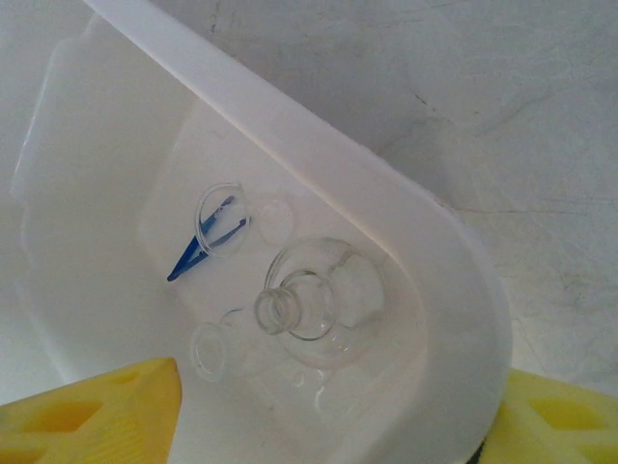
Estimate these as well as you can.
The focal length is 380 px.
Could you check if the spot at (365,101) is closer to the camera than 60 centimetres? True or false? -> True.
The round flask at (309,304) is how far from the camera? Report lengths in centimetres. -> Roughly 26.3 centimetres.
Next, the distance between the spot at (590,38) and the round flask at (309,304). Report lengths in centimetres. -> Roughly 21.9 centimetres.
